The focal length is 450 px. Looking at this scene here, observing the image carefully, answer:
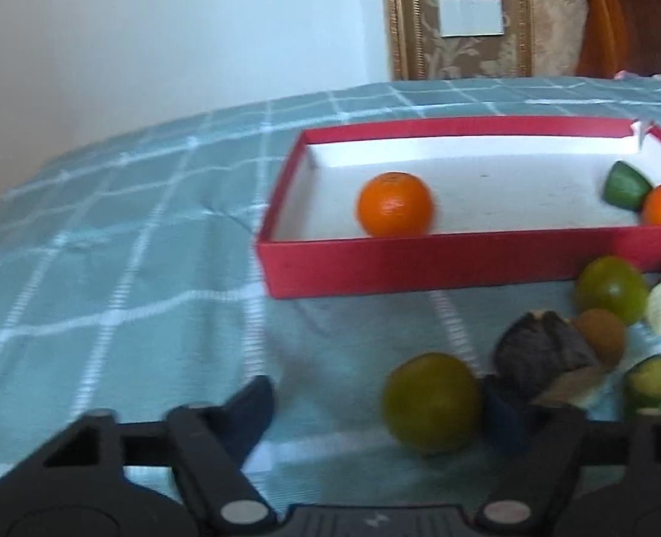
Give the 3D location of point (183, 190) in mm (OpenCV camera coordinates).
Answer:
(-132, -68, 380)

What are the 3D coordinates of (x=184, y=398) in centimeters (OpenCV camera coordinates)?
(-6.4, 5.5, 18.1)

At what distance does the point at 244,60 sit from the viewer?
0.812m

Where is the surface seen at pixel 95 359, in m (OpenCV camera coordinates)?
(-0.124, 0.047, 0.208)

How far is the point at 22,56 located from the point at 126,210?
599mm

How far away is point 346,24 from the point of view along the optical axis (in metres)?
0.848

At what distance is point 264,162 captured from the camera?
411mm

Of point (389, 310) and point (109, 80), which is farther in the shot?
point (109, 80)

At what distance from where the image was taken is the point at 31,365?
0.687ft

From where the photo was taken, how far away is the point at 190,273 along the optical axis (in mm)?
265

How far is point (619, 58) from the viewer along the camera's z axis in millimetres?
931

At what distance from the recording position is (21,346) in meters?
0.225

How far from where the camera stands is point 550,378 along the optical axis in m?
0.127

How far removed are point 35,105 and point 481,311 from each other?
0.872 metres

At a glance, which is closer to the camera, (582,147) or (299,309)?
(299,309)

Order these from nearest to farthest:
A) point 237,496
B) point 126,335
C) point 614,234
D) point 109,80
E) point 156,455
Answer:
point 237,496
point 156,455
point 614,234
point 126,335
point 109,80

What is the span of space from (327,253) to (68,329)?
163mm

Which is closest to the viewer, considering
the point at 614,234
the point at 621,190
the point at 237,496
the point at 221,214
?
the point at 237,496

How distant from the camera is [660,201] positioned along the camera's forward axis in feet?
0.700

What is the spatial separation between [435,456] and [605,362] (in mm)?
78

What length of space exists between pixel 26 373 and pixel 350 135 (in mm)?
297

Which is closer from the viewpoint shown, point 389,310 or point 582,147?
point 389,310

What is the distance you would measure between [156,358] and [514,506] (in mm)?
185
